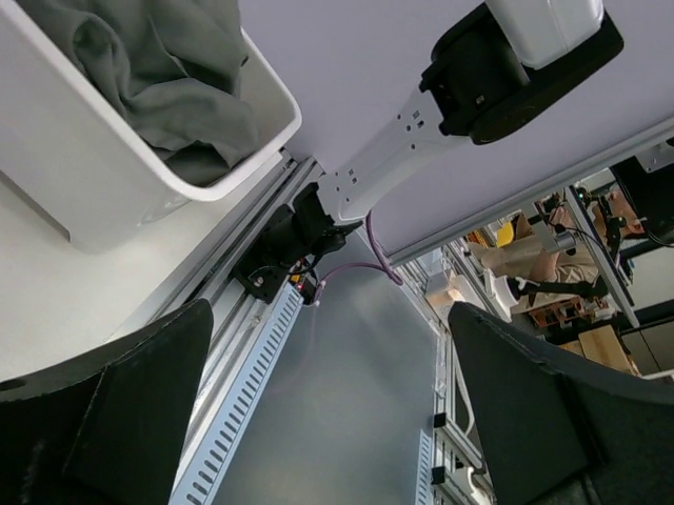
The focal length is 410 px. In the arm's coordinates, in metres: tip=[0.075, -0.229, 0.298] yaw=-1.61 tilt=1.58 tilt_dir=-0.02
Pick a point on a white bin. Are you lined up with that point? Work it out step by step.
White bin: at (71, 153)
Spot straight below the gripper: (17, 456)
Gap right in the image ≈ -0.088 m (as if seen from straight overhead; perspective puts the point's pixel right of the landing spot)
Gap up in the image ≈ 0.176 m
Image right, in the arm's axes = (cos(yaw), sin(yaw)) = (cos(-1.61), sin(-1.61)) = (-0.039, -0.999)
Image up, in the arm's axes = (-sin(yaw), cos(yaw)) = (0.999, -0.039)
Move = gap right × image right + gap up × image up = -0.088 × (-0.039, -0.999) + 0.176 × (0.999, -0.039) = (0.179, 0.081) m
Goal = tip + move = (0.075, -0.229) + (0.179, 0.081) = (0.254, -0.148) m
Distance to move = √(0.179² + 0.081²) = 0.196 m
Lined up (within 0.02 m)? 0.196 ≥ 0.02, so no
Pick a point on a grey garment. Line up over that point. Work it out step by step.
Grey garment: at (164, 60)
Spot straight below the gripper: (17, 456)
Gap right in the image ≈ -0.075 m (as if seen from straight overhead; perspective puts the point's pixel right of the landing spot)
Gap up in the image ≈ 0.291 m
Image right, in the arm's axes = (cos(yaw), sin(yaw)) = (cos(-1.61), sin(-1.61)) = (-0.039, -0.999)
Image up, in the arm's axes = (-sin(yaw), cos(yaw)) = (0.999, -0.039)
Move = gap right × image right + gap up × image up = -0.075 × (-0.039, -0.999) + 0.291 × (0.999, -0.039) = (0.294, 0.064) m
Goal = tip + move = (0.075, -0.229) + (0.294, 0.064) = (0.369, -0.165) m
Distance to move = √(0.294² + 0.064²) = 0.301 m
Already lined up (within 0.02 m)? 0.301 ≥ 0.02, so no
